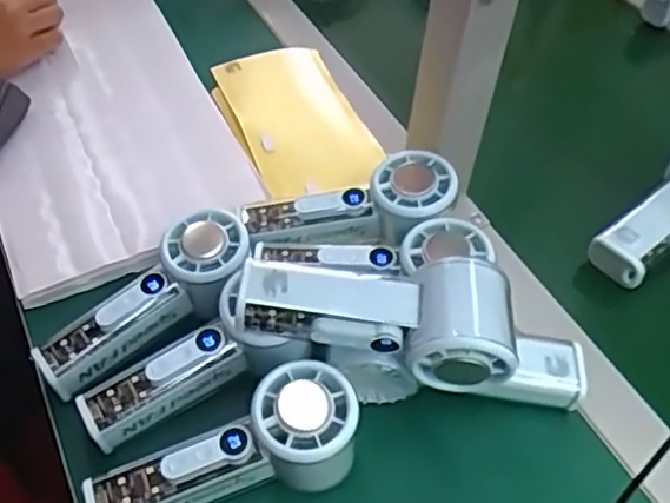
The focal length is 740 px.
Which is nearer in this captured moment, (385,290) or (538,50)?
(385,290)

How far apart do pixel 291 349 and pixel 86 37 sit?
0.412 meters

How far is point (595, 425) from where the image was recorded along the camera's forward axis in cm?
46.8

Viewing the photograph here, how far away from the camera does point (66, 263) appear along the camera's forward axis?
51.2cm

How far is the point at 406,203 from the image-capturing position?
497mm

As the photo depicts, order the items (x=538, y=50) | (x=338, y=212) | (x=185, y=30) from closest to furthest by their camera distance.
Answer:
(x=338, y=212) < (x=185, y=30) < (x=538, y=50)

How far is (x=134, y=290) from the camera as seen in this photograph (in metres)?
0.461

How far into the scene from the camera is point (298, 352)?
43.4cm

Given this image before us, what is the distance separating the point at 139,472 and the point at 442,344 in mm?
176

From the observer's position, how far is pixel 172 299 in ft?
1.527

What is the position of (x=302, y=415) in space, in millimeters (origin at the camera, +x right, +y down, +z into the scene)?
(-19, 89, 408)

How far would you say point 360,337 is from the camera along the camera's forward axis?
16.18 inches

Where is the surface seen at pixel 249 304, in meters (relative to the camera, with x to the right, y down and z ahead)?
(-0.048, 0.029, 0.405)

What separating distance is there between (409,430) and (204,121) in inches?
11.30

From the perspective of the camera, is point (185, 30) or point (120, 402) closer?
point (120, 402)

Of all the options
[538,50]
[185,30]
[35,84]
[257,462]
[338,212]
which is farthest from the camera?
[538,50]

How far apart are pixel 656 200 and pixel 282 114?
11.54 inches

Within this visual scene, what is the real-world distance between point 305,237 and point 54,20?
12.92 inches

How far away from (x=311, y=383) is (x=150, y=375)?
9.6cm

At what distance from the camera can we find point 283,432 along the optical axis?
40.2 centimetres

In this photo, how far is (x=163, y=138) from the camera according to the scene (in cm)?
59.4

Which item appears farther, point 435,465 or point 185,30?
point 185,30

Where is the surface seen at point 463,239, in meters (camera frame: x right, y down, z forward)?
(0.081, -0.008, 0.484)
